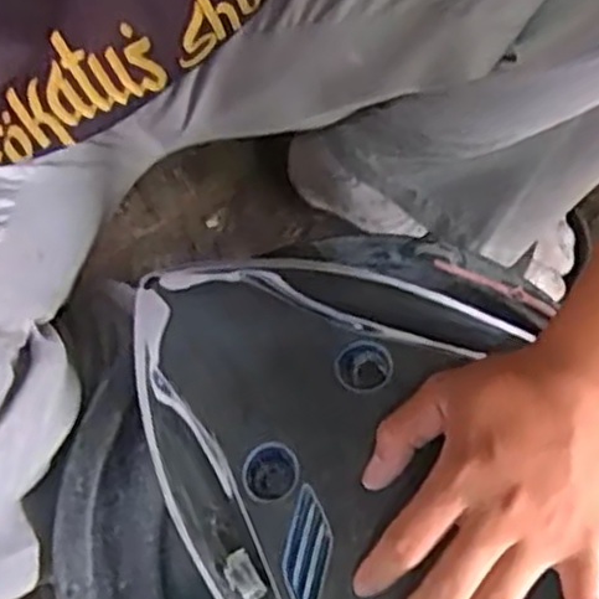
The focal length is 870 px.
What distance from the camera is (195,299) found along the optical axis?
0.493 metres

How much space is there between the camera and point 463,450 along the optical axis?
0.387 metres

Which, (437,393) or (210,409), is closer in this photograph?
(437,393)

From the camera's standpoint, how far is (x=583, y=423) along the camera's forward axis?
392 mm

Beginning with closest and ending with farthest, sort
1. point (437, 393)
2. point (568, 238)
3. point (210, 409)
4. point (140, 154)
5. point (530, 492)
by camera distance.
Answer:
point (530, 492) → point (437, 393) → point (210, 409) → point (140, 154) → point (568, 238)

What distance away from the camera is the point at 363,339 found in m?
0.469

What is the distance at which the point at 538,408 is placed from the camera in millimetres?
391

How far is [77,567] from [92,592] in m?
0.015

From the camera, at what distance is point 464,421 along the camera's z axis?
399 mm

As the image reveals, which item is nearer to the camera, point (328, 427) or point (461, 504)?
point (461, 504)

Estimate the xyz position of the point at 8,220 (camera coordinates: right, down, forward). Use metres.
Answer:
(-0.138, -0.037, 0.435)

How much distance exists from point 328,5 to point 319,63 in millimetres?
40

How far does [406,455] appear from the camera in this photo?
0.412m

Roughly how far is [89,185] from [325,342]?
177 mm

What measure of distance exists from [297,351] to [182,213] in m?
0.346

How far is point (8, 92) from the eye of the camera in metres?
0.358

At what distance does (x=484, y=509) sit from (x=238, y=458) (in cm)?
13.7

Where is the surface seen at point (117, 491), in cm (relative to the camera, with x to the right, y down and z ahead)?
(-10.4, 11.1, 50.9)

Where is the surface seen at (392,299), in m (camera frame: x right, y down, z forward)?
(0.053, 0.000, 0.492)

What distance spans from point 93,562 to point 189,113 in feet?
0.917

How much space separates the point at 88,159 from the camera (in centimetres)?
53.1

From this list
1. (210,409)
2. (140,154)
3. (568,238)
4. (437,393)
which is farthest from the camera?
(568,238)

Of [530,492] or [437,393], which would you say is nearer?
[530,492]
